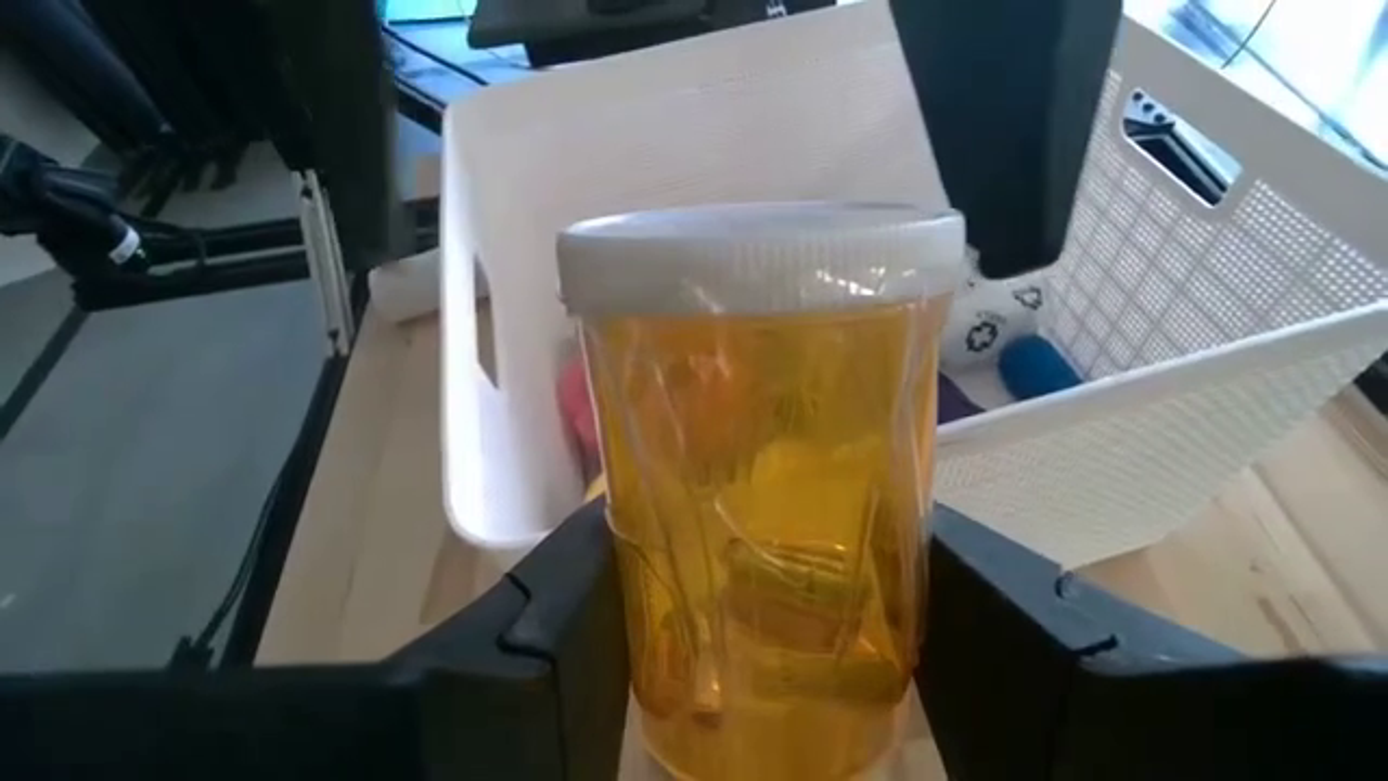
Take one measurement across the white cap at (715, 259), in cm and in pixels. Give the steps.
Physical size ≈ 4.2 cm
Edge pixels: (560, 264), (963, 253)
Size in pixels = √((963 − 560)² + (264 − 253)²) = 403 px
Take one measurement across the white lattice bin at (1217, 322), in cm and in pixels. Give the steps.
Physical size ≈ 22.7 cm
Edge pixels: (1085, 563), (1285, 120)
Size in pixels = √((1285 − 1085)² + (563 − 120)²) = 486 px
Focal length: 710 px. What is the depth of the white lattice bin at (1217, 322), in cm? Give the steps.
Depth = focal length × physical size ÷ size in pixels = 710 × 22.7 ÷ 486 = 33.2 cm
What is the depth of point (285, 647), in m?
0.43
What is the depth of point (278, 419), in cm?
174.3
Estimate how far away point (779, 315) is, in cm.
6.8
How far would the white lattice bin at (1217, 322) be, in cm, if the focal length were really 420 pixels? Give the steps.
Depth = focal length × physical size ÷ size in pixels = 420 × 22.7 ÷ 486 = 19.6 cm
